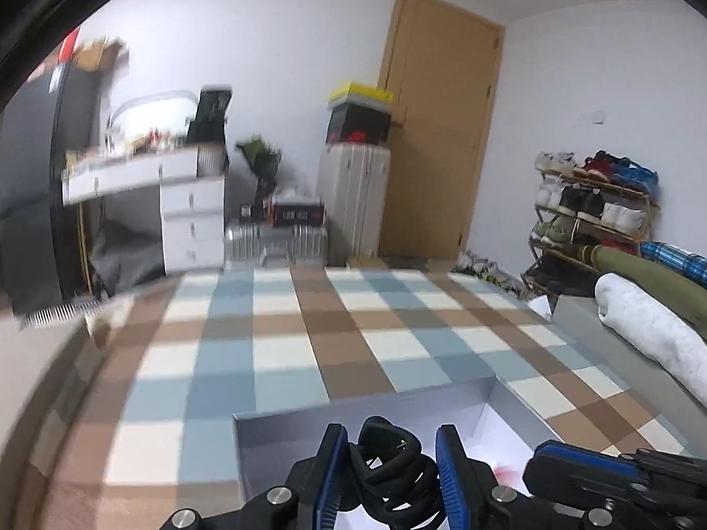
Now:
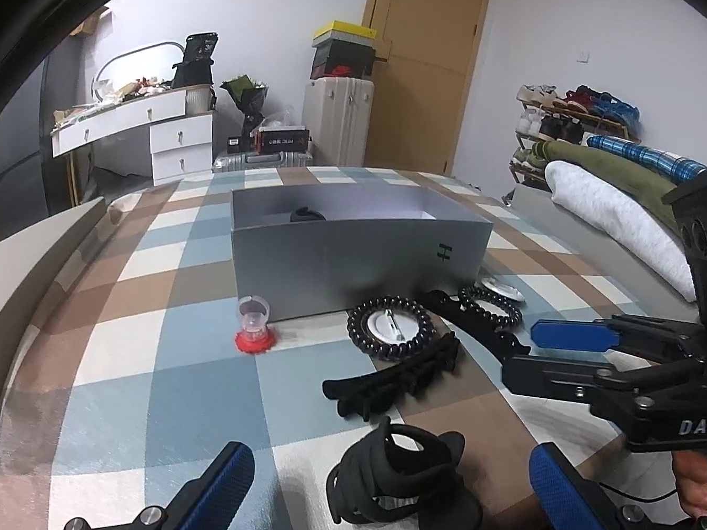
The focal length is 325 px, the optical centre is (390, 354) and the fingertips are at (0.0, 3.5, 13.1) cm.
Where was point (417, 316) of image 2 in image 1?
out of view
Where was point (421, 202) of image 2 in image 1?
[485, 393]
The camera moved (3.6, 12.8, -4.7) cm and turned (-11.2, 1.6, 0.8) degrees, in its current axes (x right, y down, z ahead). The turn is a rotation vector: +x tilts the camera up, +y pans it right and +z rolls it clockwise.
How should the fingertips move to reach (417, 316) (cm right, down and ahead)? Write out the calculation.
Match in image 1: out of view, so can't triangulate
Depth ≈ 20.4 cm
Right of the camera = (x - centre x) × depth / focal length = (417 - 390) × 20.4 / 325 = 1.7 cm
Down from the camera = (y - centre y) × depth / focal length = (316 - 354) × 20.4 / 325 = -2.4 cm
Offset = (right, down, depth) - fingertips = (1.7, -2.4, 20.4) - (0.0, 3.5, 13.1) = (1.7, -5.9, 7.3) cm
Between the fingers? no
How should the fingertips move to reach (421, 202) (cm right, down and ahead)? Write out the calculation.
Match in image 1: (485, 393)
Lens distortion: too large to triangulate
Depth ≈ 28.9 cm
Right of the camera ≈ 3.0 cm
Down from the camera ≈ -14.8 cm
Offset = (right, down, depth) - fingertips = (3.0, -14.8, 28.9) - (0.0, 3.5, 13.1) = (3.0, -18.3, 15.8) cm
Between the fingers? no
